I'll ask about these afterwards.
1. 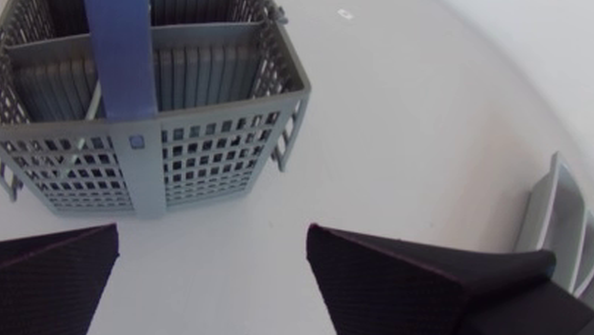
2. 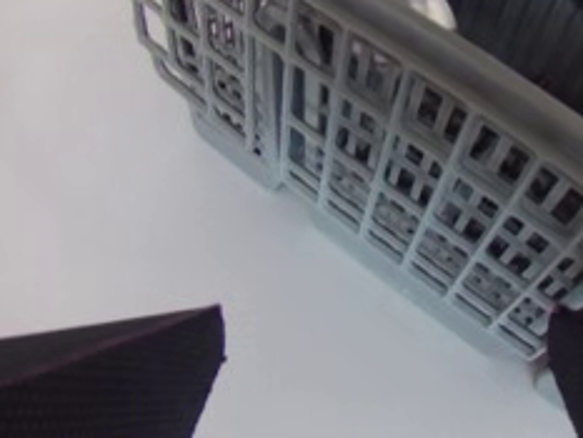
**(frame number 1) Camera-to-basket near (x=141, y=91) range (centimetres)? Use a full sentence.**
Measured from the camera, the basket near (x=141, y=91) is 9.8 centimetres away.

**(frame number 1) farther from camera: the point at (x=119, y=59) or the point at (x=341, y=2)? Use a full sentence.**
Depth comparison of the point at (x=119, y=59) and the point at (x=341, y=2): the farther is the point at (x=341, y=2).

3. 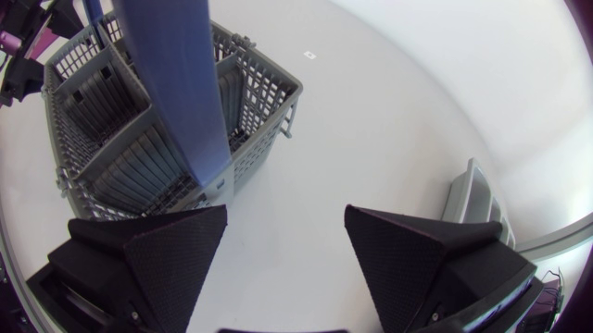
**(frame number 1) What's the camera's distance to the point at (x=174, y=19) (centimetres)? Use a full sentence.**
From the lens, the point at (x=174, y=19) is about 19.6 centimetres away.

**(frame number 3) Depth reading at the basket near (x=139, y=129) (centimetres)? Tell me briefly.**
The basket near (x=139, y=129) is at a depth of 10.8 centimetres.

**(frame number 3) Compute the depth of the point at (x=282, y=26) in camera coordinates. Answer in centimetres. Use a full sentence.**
Along the camera's viewing axis, the point at (x=282, y=26) is 34.0 centimetres out.

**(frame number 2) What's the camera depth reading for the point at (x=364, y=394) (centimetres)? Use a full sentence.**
The distance between the lens and the point at (x=364, y=394) is 18.2 centimetres.

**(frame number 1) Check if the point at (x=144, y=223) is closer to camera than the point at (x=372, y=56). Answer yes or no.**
Yes

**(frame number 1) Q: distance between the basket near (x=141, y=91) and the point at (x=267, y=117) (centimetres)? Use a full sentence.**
The point at (x=267, y=117) lies at a distance from the basket near (x=141, y=91) of about 6.2 centimetres.

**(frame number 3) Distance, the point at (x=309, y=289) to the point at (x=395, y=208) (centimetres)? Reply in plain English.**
Straight-line distance, the point at (x=309, y=289) to the point at (x=395, y=208): 14.9 centimetres.

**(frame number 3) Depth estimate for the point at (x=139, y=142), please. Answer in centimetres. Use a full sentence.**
The point at (x=139, y=142) has a depth from the camera of 11.2 centimetres.

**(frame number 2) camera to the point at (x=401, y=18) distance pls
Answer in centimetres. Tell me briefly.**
The point at (x=401, y=18) is at a depth of 10.8 centimetres.

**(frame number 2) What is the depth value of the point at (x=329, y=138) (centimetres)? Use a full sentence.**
The camera sees the point at (x=329, y=138) at a depth of 15.9 centimetres.

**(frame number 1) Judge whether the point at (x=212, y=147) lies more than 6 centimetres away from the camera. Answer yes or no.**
Yes

